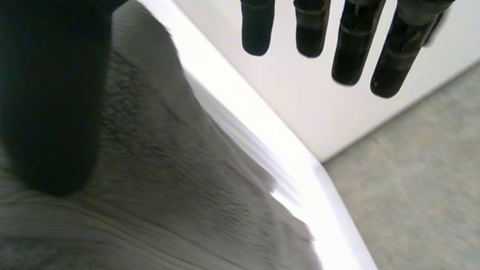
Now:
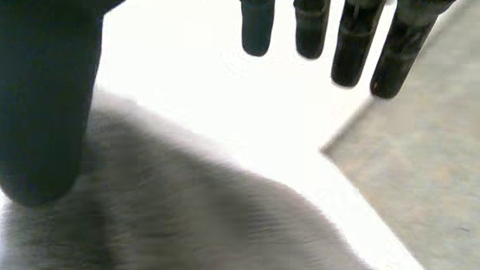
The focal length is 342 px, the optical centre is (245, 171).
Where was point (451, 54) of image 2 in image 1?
[473, 97]
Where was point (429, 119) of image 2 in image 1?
[436, 155]
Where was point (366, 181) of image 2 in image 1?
[358, 201]
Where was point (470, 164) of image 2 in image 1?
[466, 208]
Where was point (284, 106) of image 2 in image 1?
[295, 105]
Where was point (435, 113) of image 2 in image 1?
[443, 150]
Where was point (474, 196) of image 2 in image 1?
[463, 240]
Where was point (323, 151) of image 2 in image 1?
[321, 162]
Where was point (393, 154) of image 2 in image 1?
[391, 181]
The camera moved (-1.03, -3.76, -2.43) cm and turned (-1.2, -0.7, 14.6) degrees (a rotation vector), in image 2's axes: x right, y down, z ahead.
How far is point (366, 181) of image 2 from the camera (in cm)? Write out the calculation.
Match in image 1: (358, 201)
Lens distortion: small
With the camera's turn undone = (358, 201) rotated by (1.2, 0.7, -14.6) degrees = (366, 164)
Disparity in y = 164 - 181 = -17 px
Pixels from centre = 164 - 171 = -7 px
Depth = (focal length * move down - pixels from centre * move ahead) / disparity = (342 * (-3.76) - (-7) * (-2.43)) / (-17) = (-1285.92 - 17.01) / (-17) = -1302.93 / (-17) = 76.6 cm
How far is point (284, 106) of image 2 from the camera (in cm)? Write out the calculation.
Match in image 1: (295, 105)
Lens distortion: small
With the camera's turn undone = (295, 105) rotated by (1.2, 0.7, -14.6) degrees = (280, 86)
Disparity in y = 86 - 106 = -20 px
Pixels from centre = 86 - 171 = -85 px
Depth = (focal length * move down - pixels from centre * move ahead) / disparity = (342 * (-3.76) - (-85) * (-2.43)) / (-20) = (-1285.92 - 206.55) / (-20) = -1492.47 / (-20) = 74.6 cm
